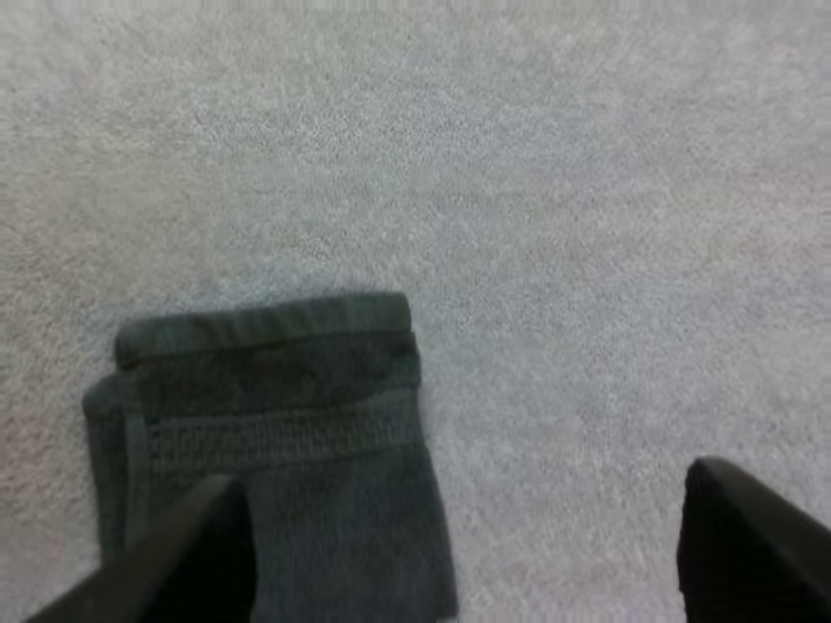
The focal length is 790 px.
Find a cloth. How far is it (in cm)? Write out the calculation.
Position in the image: (292, 399)
Opposite edges: (97, 492), (428, 453)
Size in pixels = √((428 − 97)² + (492 − 453)²) = 333 px
Actual size ≈ 13.9 cm
Depth = focal length × actual size ÷ size in pixels = 790 × 13.9 ÷ 333 = 33.0 cm
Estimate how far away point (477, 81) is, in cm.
40.7
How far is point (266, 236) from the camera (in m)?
0.377
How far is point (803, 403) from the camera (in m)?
0.399
